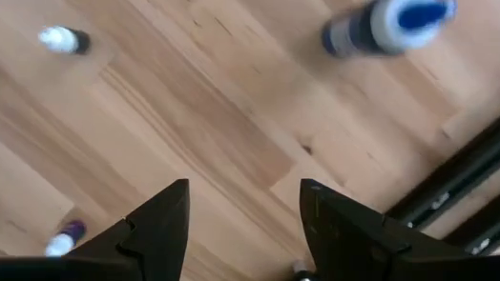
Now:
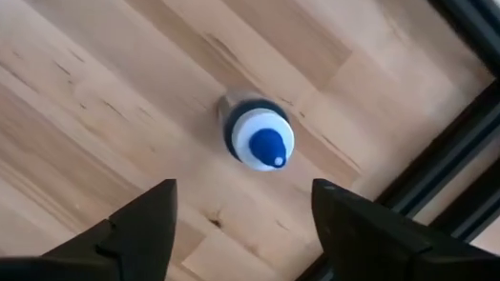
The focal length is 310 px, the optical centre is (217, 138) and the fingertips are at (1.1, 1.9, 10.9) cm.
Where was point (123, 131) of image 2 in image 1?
[230, 50]
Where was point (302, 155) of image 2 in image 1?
[400, 84]
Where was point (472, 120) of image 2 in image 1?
out of view
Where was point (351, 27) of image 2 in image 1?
out of view
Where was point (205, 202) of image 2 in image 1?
[299, 127]
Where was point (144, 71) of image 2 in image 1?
out of view
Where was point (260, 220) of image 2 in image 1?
[352, 150]
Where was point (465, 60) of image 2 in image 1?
out of view
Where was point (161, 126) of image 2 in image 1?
[266, 46]
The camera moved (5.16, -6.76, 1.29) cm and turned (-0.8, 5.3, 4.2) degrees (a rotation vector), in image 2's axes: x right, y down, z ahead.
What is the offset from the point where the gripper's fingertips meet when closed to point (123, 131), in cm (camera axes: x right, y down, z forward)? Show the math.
In image 1: (230, 50)
Lens distortion: small
Without the rotation = (230, 50) rotated by (0.8, -5.3, -4.2) degrees = (195, 46)
Shift in y = 46 - 131 = -85 px
Pixels from centre = 46 - 138 = -92 px
Depth = (focal length * move down - pixels from centre * move ahead) / shift = (310 * (-6.76) - (-92) * 1.29) / (-85) = (-2095.6 - (-118.68)) / (-85) = -1976.92 / (-85) = 23.3 cm
Right of the camera = (x - centre x) * depth / focal length = (123 - 217) * 23.3 / 310 = -7.1 cm
Down from the camera = (y - centre y) * depth / focal length = (131 - 138) * 23.3 / 310 = -0.5 cm
From the fingertips = (right, down, depth) - fingertips = (-7.1, -0.5, 23.3) - (1.1, 1.9, 10.9) = (-8.2, -2.4, 12.4) cm
Between the fingers? no
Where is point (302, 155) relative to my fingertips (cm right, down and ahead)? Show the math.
In image 1: (400, 84)
Lens distortion: small
Without the rotation = (400, 84) rotated by (0.8, -5.3, -4.2) degrees = (359, 71)
Shift in y = 71 - 155 = -84 px
Pixels from centre = 71 - 138 = -67 px
Depth = (focal length * move down - pixels from centre * move ahead) / shift = (310 * (-6.76) - (-67) * 1.29) / (-84) = (-2095.6 - (-86.43)) / (-84) = -2009.17 / (-84) = 23.9 cm
Right of the camera = (x - centre x) * depth / focal length = (302 - 217) * 23.9 / 310 = 6.6 cm
Down from the camera = (y - centre y) * depth / focal length = (155 - 138) * 23.9 / 310 = 1.3 cm
From the fingertips = (right, down, depth) - fingertips = (6.6, 1.3, 23.9) - (1.1, 1.9, 10.9) = (5.5, -0.6, 13.0) cm
Between the fingers? no
